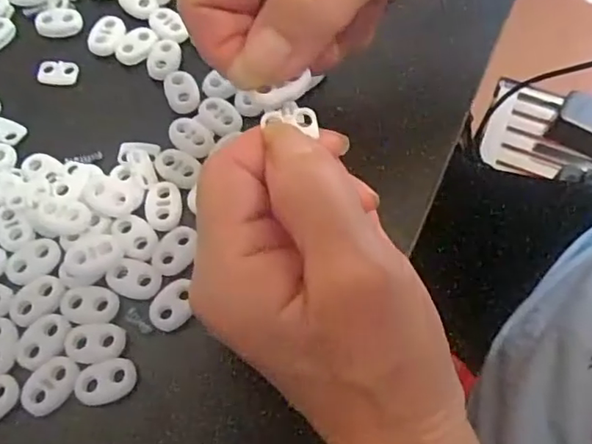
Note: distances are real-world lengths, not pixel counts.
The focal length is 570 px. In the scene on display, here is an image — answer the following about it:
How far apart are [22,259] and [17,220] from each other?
1.8 centimetres

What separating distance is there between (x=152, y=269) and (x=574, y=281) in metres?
0.23

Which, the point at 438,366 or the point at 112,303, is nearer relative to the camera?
the point at 438,366

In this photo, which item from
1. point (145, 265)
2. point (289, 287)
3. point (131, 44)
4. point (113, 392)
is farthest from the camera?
point (131, 44)

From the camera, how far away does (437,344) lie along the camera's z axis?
6.32 inches

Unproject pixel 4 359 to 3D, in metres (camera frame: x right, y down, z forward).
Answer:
(-0.111, 0.052, 0.218)

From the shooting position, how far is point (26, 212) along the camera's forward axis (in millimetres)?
243

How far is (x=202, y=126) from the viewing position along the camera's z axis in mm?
264

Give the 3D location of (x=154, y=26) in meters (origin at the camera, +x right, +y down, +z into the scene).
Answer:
(-0.071, -0.098, 0.290)

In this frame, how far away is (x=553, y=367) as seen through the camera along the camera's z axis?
11.27 inches

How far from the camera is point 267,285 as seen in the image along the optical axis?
0.516 feet

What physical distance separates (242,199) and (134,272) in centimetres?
8.5

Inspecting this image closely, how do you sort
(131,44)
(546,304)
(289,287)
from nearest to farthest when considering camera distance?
(289,287), (131,44), (546,304)

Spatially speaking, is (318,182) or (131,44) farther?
(131,44)

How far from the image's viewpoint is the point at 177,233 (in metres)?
0.24

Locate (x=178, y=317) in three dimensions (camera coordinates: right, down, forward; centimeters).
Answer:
(-4.6, 3.8, 22.6)

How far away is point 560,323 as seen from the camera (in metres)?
0.30

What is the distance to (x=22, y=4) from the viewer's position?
30.0 centimetres

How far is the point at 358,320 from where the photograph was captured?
15.2 centimetres

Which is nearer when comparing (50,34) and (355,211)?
(355,211)

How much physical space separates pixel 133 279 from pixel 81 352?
3.4cm

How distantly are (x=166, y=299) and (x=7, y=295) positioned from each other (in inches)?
2.51
